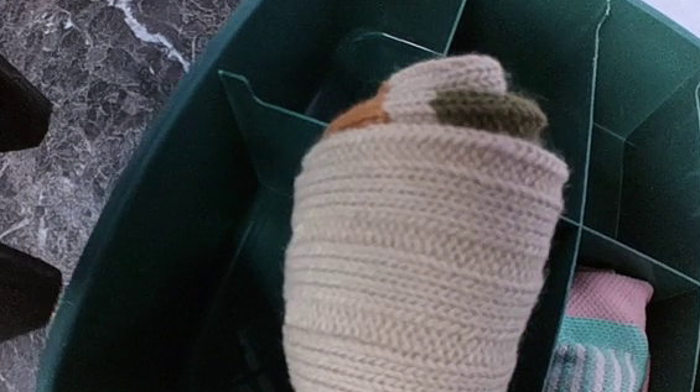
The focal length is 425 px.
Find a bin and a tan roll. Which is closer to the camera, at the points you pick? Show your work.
Bin: pixel (113, 299), depth ~ 9.4 cm
Tan roll: pixel (415, 311), depth ~ 4.9 cm
Depths: 4.9 < 9.4
Answer: tan roll
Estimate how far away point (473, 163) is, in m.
0.05
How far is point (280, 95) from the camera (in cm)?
15.8
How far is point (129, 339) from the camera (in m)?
0.11
